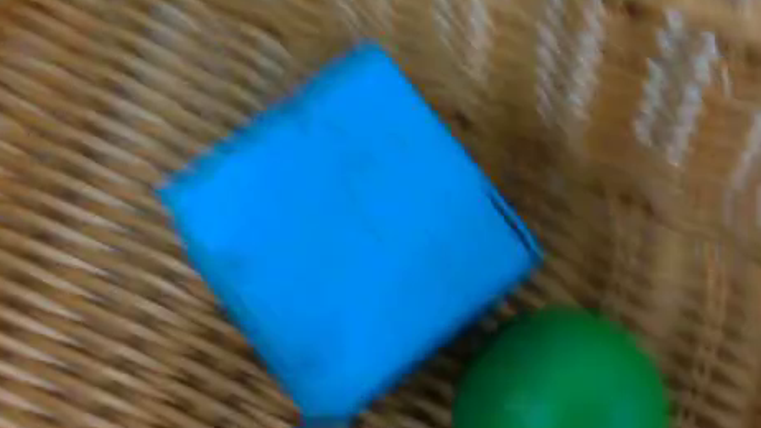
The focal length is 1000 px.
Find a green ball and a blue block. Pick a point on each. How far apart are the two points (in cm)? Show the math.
Green ball: pixel (560, 410), depth ≈ 20.9 cm
Blue block: pixel (350, 234), depth ≈ 19.9 cm
Gap in the image plane ≈ 5.7 cm
Depth gap = 20.9 − 19.9 = 1.0 cm
Distance = √(gap in the image plane² + depth gap²) = √(5.7² + 1.0²) = 5.8 cm
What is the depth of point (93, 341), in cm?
24.5
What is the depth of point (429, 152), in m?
0.20
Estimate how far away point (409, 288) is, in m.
0.20
